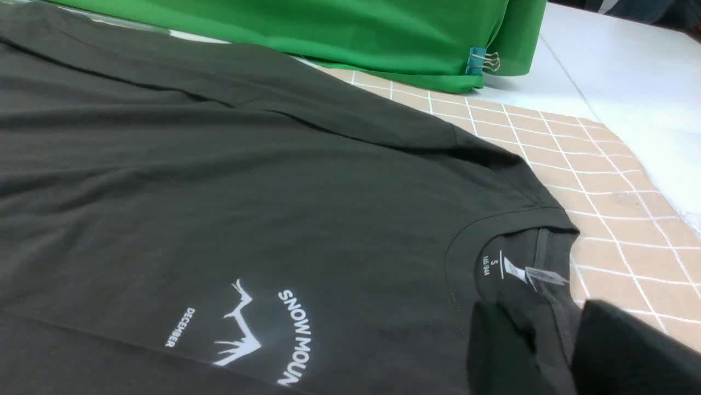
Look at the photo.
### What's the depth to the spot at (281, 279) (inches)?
~12.6 in

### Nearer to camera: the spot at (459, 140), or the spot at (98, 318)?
The spot at (98, 318)

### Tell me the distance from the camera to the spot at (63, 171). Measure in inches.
~14.0 in

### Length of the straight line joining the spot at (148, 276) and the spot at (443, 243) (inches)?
~8.1 in

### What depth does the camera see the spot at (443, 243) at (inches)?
~14.9 in

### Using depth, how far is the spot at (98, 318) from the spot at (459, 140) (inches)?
~13.4 in

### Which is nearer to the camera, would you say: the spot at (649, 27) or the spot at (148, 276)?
The spot at (148, 276)

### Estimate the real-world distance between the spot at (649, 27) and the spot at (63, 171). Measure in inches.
~53.0 in

